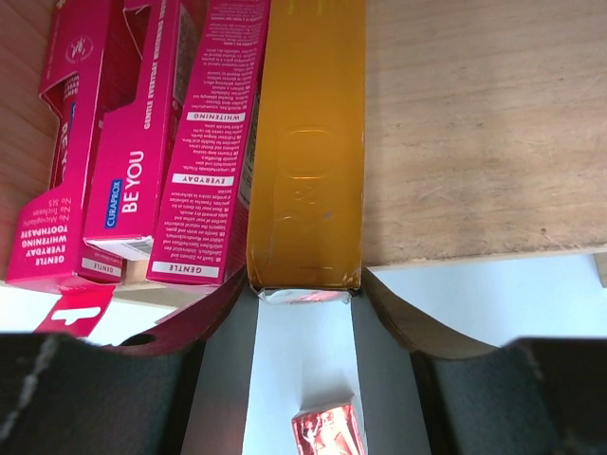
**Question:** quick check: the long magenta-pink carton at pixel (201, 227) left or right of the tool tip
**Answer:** left

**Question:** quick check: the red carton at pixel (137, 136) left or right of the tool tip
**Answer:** left

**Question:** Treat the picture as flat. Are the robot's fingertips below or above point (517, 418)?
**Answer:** above

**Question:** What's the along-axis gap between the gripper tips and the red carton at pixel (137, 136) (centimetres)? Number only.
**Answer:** 5

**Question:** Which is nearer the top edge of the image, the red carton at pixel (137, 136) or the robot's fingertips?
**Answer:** the red carton at pixel (137, 136)

